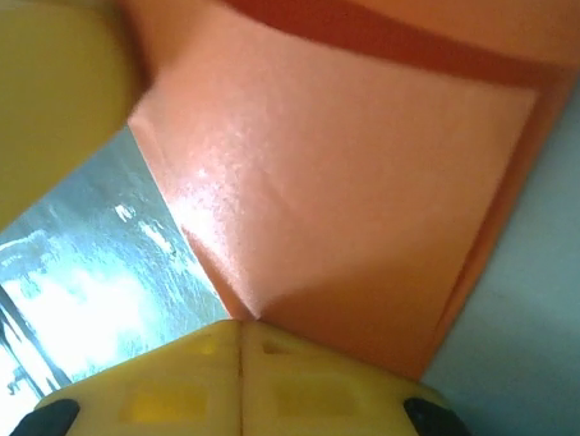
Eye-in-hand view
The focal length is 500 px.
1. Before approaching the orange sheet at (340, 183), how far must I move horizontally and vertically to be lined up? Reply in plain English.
The planar move that aligns the end effector with the orange sheet is 0.012 m right and 0.042 m up.
